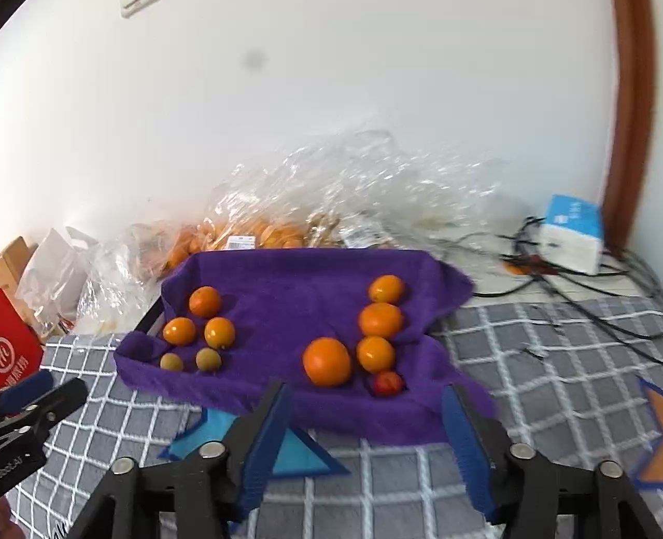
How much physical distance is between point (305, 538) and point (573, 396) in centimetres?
24.6

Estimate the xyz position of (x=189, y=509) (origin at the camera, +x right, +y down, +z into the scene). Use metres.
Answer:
(-0.033, 0.050, 0.050)

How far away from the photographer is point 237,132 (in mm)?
472

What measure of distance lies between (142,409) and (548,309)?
1.484 ft

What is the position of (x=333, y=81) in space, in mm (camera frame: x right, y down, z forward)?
(-5, -280, 416)

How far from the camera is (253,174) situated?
1.458 ft

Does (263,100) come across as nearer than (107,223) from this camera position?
Yes

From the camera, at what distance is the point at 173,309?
0.37m

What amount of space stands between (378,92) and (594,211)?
373 mm

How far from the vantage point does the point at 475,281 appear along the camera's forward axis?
1.154 feet

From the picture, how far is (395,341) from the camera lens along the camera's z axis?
0.28 metres

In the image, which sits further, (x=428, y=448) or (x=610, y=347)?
(x=610, y=347)

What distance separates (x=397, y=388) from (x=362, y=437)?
0.158 ft

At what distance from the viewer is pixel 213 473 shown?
0.06 metres

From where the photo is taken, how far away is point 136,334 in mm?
313

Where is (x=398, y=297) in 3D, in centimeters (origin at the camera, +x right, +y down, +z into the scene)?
(7.1, 2.9, 33.2)

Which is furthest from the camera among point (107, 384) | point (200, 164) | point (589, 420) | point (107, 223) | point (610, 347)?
point (107, 223)

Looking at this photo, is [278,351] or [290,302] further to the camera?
[290,302]

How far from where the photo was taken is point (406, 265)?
0.36 metres

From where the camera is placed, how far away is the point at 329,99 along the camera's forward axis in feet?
1.42

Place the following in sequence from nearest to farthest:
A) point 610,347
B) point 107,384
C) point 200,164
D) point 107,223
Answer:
point 610,347, point 107,384, point 200,164, point 107,223

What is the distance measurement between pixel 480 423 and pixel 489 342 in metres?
0.23

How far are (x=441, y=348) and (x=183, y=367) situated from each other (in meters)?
0.25
